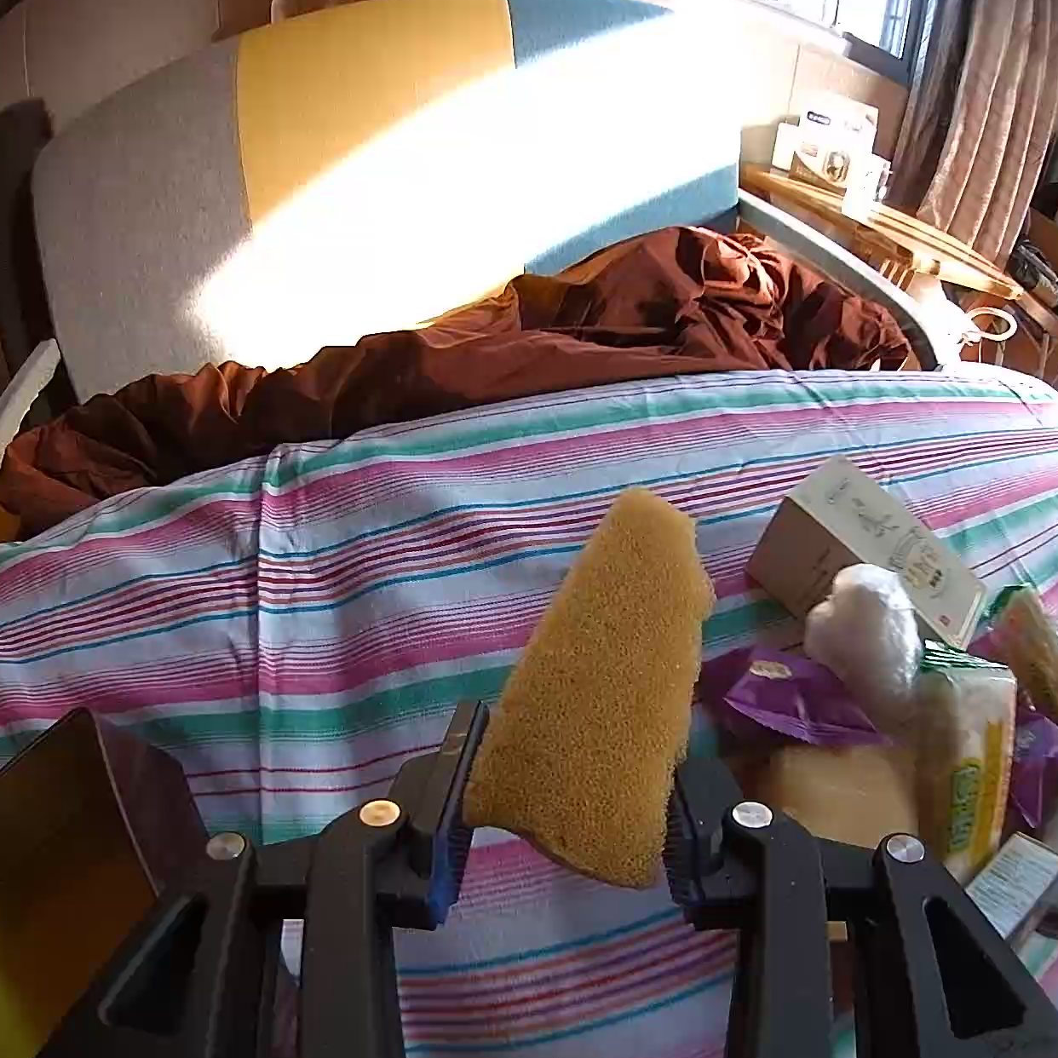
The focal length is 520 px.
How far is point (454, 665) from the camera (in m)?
0.190
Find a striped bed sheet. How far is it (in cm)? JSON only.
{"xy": [289, 617], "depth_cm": 20.1}
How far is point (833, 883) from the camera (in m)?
0.062
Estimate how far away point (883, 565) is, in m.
0.173
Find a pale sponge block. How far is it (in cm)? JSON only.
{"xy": [587, 735], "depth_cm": 8.6}
